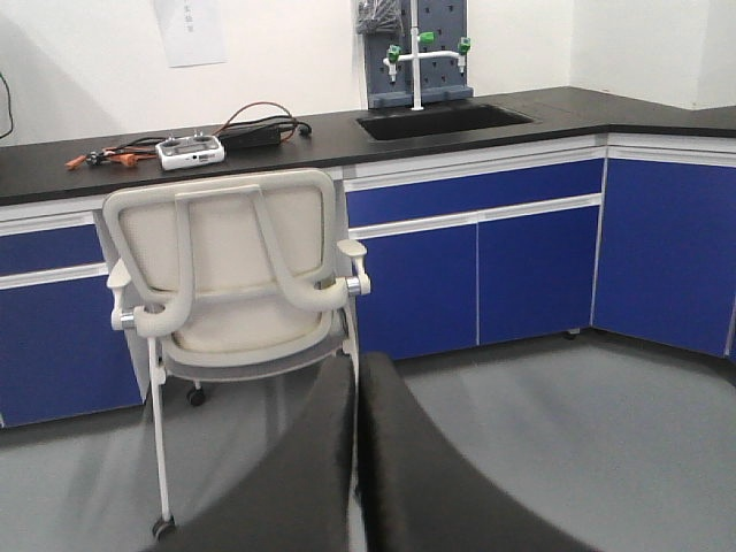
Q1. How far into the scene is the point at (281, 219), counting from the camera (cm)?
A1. Its depth is about 107.9 centimetres.

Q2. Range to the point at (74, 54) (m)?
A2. It's roughly 1.938 metres from the lens.

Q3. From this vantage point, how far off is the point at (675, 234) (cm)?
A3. 163.4 centimetres.

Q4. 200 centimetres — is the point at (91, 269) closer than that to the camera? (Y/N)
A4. Y

